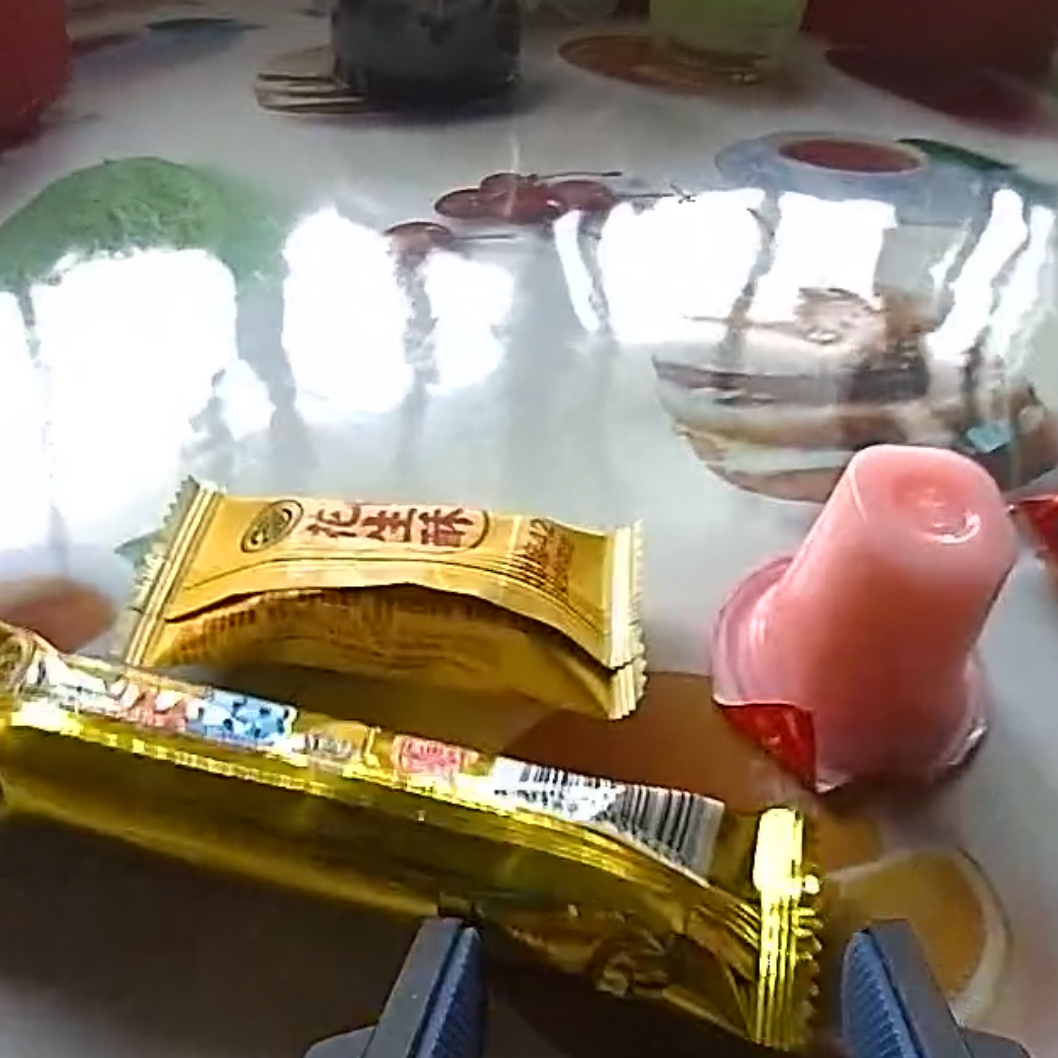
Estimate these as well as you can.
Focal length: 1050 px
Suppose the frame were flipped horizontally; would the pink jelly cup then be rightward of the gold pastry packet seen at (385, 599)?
No.
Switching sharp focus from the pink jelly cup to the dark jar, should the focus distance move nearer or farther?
Farther.
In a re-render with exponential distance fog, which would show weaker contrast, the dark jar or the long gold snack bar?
The dark jar.
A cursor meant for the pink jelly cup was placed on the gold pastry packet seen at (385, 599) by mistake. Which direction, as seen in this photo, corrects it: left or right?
Right.
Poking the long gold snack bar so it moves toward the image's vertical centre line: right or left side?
Left.
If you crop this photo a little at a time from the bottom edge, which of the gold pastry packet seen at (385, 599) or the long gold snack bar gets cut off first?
The long gold snack bar.
